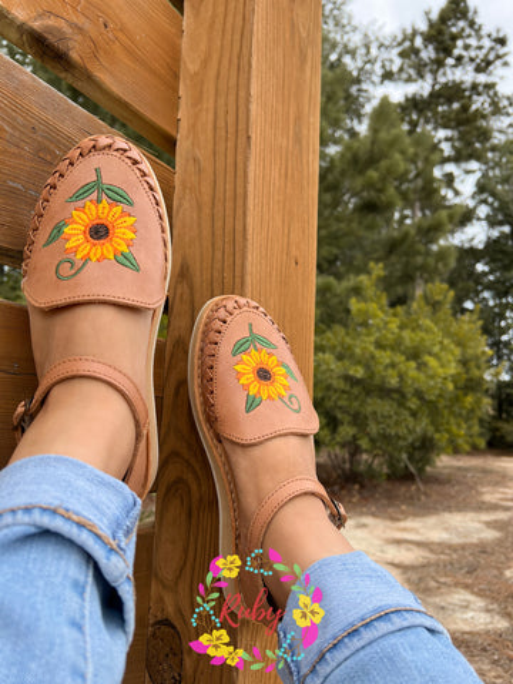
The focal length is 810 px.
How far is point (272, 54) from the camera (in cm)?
58.0
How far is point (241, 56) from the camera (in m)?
0.563
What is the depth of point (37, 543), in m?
0.354
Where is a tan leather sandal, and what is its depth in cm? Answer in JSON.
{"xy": [100, 267], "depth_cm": 51.0}
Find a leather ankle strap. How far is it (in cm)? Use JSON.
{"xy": [84, 372], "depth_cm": 47.3}
